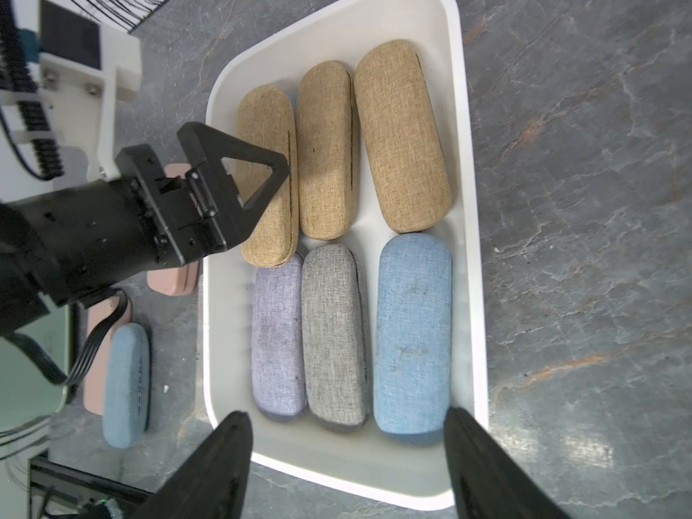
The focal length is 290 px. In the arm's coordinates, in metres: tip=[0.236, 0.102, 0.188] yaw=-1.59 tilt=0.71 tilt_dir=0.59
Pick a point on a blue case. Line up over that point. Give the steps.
Blue case: pixel (412, 363)
Spot straight below the gripper: (433, 348)
Error right in the image ≈ -0.016 m
Error up in the image ≈ -0.011 m
Image right, in the arm's axes = (cos(yaw), sin(yaw)) = (cos(-1.59), sin(-1.59)) = (-0.019, -1.000)
Image up, in the arm's axes = (-sin(yaw), cos(yaw)) = (1.000, -0.019)
Move = error right × image right + error up × image up = -0.016 × (-0.019, -1.000) + (-0.011) × (1.000, -0.019) = (-0.011, 0.016) m
Goal = tip + move = (0.236, 0.102) + (-0.011, 0.016) = (0.225, 0.118) m
Distance to move = √((-0.011)² + 0.016²) = 0.019 m
Lined up already (within 0.02 m)? 0.019 < 0.02, so yes
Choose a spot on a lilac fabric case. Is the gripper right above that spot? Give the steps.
Lilac fabric case: pixel (279, 393)
Spot straight below the gripper: (433, 348)
Error right in the image ≈ -0.143 m
Error up in the image ≈ -0.052 m
Image right, in the arm's axes = (cos(yaw), sin(yaw)) = (cos(-1.59), sin(-1.59)) = (-0.019, -1.000)
Image up, in the arm's axes = (-sin(yaw), cos(yaw)) = (1.000, -0.019)
Move = error right × image right + error up × image up = -0.143 × (-0.019, -1.000) + (-0.052) × (1.000, -0.019) = (-0.049, 0.144) m
Goal = tip + move = (0.236, 0.102) + (-0.049, 0.144) = (0.187, 0.246) m
Distance to move = √((-0.049)² + 0.144²) = 0.152 m
Lined up (within 0.02 m)? 0.152 ≥ 0.02, so no
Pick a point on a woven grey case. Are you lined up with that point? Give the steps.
Woven grey case: pixel (331, 294)
Spot straight below the gripper: (433, 348)
Error right in the image ≈ -0.086 m
Error up in the image ≈ 0.037 m
Image right, in the arm's axes = (cos(yaw), sin(yaw)) = (cos(-1.59), sin(-1.59)) = (-0.019, -1.000)
Image up, in the arm's axes = (-sin(yaw), cos(yaw)) = (1.000, -0.019)
Move = error right × image right + error up × image up = -0.086 × (-0.019, -1.000) + 0.037 × (1.000, -0.019) = (0.039, 0.085) m
Goal = tip + move = (0.236, 0.102) + (0.039, 0.085) = (0.275, 0.187) m
Distance to move = √(0.039² + 0.085²) = 0.094 m
Lined up (within 0.02 m)? 0.094 ≥ 0.02, so no
